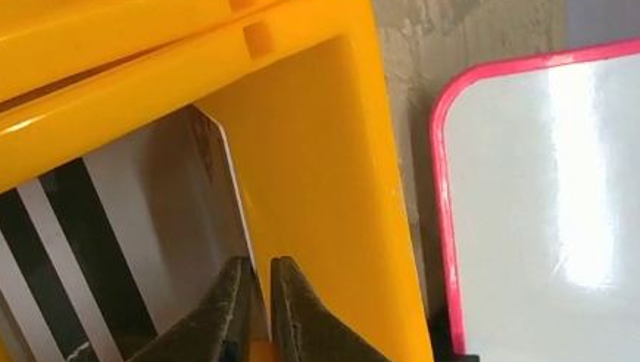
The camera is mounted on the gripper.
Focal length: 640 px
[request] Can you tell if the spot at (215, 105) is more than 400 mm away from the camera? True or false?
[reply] false
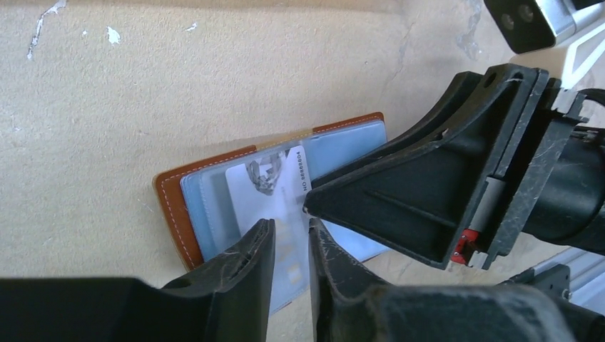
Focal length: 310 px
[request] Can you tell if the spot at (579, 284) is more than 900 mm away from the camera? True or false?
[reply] false
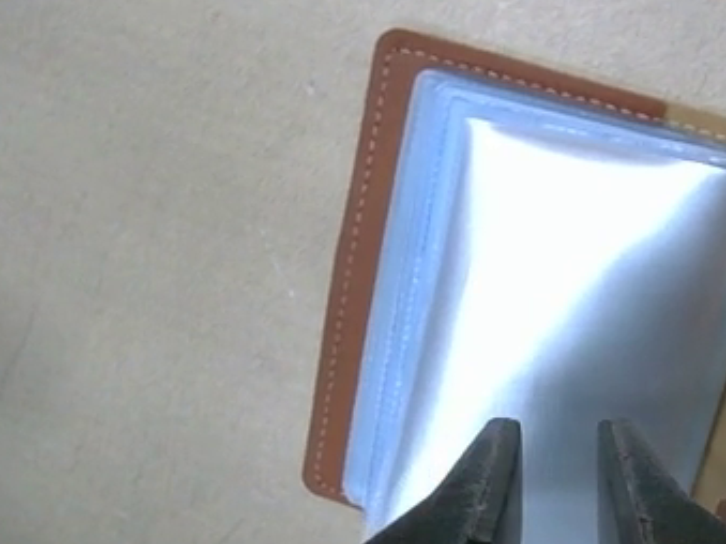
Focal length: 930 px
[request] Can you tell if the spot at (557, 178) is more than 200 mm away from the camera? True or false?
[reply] false
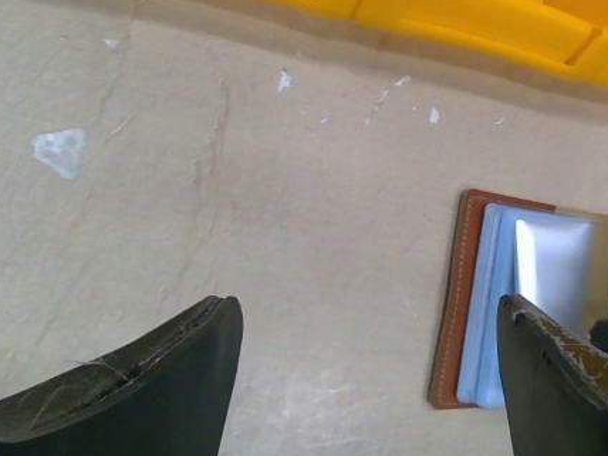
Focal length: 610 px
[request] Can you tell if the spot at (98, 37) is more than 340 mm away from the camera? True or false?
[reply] false
